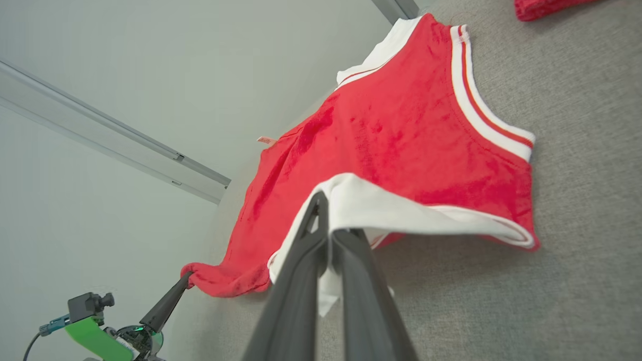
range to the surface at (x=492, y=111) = 17.6 cm
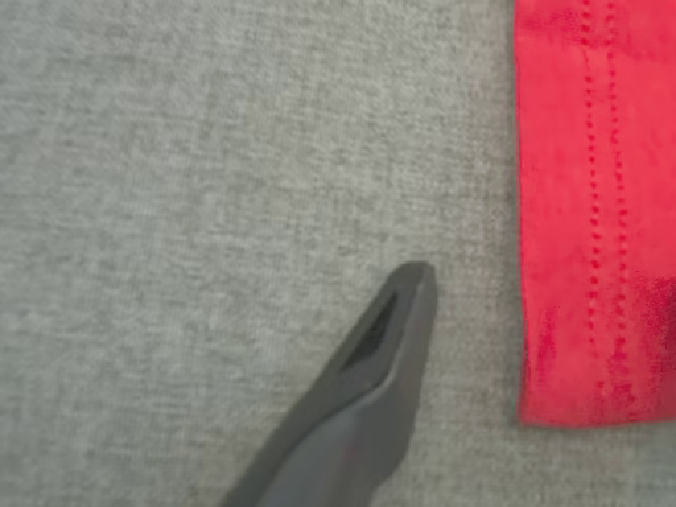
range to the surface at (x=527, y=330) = 9.2 cm
